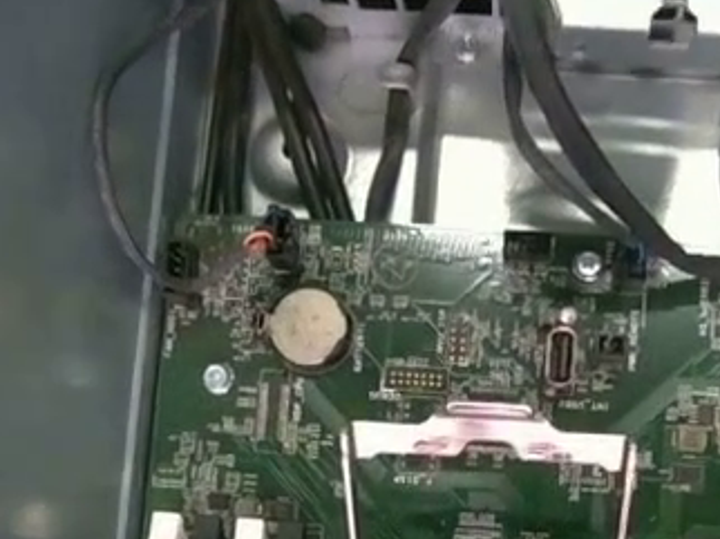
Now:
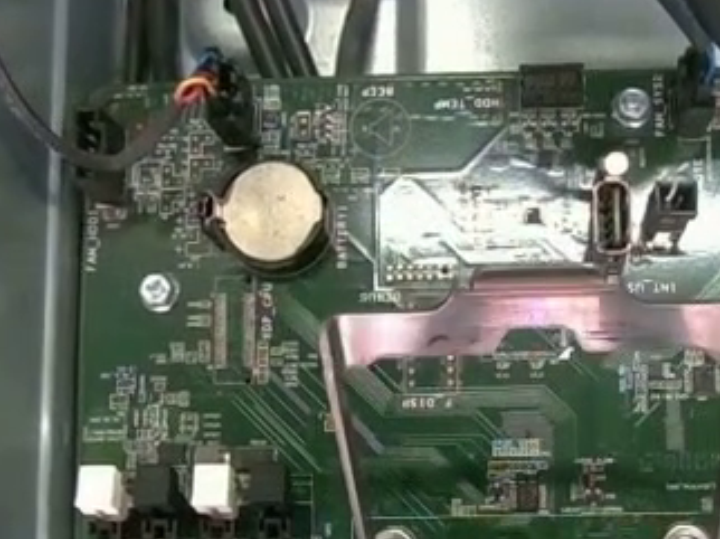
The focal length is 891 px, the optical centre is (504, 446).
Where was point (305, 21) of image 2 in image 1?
[344, 164]
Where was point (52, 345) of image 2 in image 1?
[135, 414]
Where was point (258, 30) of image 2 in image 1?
[307, 172]
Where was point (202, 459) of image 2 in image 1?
[242, 512]
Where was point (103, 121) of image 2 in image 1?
[187, 249]
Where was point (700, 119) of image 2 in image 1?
[636, 283]
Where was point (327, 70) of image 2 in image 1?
[359, 207]
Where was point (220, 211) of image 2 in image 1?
[268, 324]
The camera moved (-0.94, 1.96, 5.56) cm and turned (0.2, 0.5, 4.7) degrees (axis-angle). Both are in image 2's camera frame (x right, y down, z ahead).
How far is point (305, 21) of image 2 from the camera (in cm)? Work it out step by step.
Same point in image 1: (344, 164)
Lens distortion: small
Without the rotation = (344, 164) rotated by (-0.2, -0.5, -4.7) degrees = (314, 181)
Disparity in y = 181 − 21 = 160 px
Pixels from centre = 181 − 446 = -265 px
Depth = (focal length × move down − pixels from centre × move ahead) / disparity = (891 × 1.96 − (-265) × 5.56) / 160 = (1746.36 − (-1473.4)) / 160 = 3219.76 / 160 = 20.1 cm
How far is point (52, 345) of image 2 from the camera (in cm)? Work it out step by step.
Same point in image 1: (135, 414)
Lens distortion: small
Without the rotation = (135, 414) rotated by (-0.2, -0.5, -4.7) degrees = (125, 448)
Disparity in y = 448 − 345 = 103 px
Pixels from centre = 448 − 446 = 2 px
Depth = (focal length × move down − pixels from centre × move ahead) / disparity = (891 × 1.96 − 2 × 5.56) / 103 = (1746.36 − 11.12) / 103 = 1735.24 / 103 = 16.8 cm
